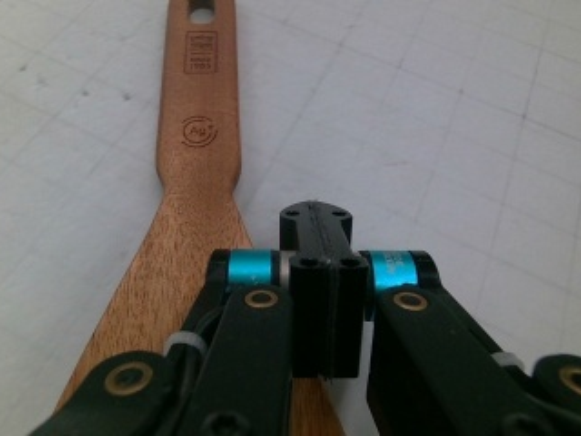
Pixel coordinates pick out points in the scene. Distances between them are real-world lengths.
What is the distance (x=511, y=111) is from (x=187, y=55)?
11.8cm

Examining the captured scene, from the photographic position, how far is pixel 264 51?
0.147 m

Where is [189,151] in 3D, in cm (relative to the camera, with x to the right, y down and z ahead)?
(-3.1, -2.0, 11.8)

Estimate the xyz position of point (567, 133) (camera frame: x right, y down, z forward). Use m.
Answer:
(0.099, -0.030, 0.144)

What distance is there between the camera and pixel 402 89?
0.146 metres

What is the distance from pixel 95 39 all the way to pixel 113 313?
11.0 centimetres

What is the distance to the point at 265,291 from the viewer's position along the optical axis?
67 millimetres

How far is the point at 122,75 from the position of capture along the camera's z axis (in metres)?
0.136

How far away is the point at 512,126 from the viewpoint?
5.63 inches

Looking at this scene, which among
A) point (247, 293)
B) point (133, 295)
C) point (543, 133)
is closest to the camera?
point (247, 293)

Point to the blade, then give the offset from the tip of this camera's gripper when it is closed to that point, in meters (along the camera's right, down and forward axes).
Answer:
(162, 264), offset (-0.035, 0.003, -0.023)

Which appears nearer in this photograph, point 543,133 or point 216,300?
point 216,300

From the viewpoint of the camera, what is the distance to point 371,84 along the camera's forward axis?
5.71 inches

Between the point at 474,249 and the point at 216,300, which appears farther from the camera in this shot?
the point at 474,249

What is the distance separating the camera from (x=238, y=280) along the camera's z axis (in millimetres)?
76

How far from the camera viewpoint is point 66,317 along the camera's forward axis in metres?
0.100

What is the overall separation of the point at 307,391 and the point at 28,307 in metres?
0.075

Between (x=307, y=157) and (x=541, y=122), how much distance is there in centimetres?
8.8
